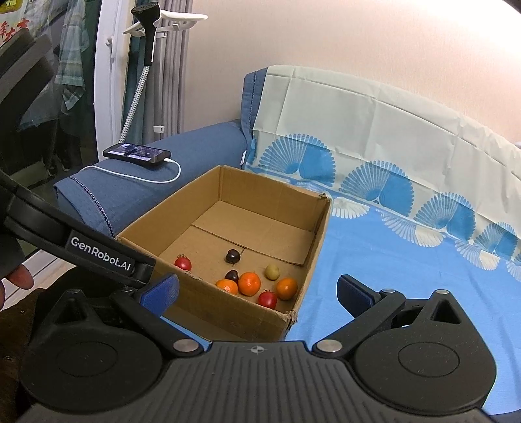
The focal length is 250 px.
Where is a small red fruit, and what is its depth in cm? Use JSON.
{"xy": [185, 262], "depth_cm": 41.0}
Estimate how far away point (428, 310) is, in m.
0.068
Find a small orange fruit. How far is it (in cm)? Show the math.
Position in the image: (286, 287)
Endpoints: (286, 277), (286, 300)
Size in the image = 300 - 277 = 23 px
Physical size ≈ 3.8 cm
Depth = focal length · physical size / size in the image = 250 · 3.8 / 23 = 41.3 cm
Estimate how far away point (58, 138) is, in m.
1.081
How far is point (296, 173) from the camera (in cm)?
84.0
